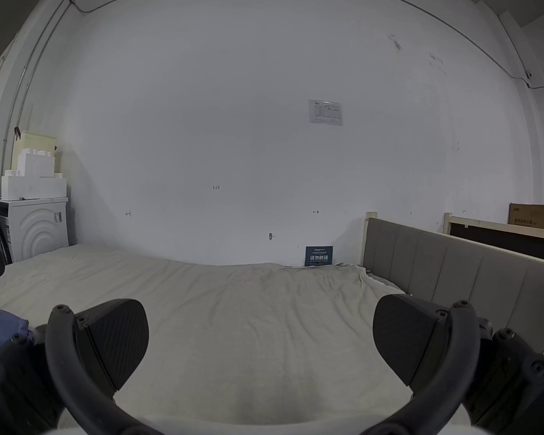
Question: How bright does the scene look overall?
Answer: Rather dim and muted

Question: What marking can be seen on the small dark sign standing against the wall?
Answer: It has a line of pale writing across it.

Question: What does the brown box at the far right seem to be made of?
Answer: Cardboard

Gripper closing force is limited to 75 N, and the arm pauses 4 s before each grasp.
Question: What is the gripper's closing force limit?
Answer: 75 N

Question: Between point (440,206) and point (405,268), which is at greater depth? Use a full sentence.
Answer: Between point (405,268) and point (440,206), the one that lies farther from the camera is point (440,206).

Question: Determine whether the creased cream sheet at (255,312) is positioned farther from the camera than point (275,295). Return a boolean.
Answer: false

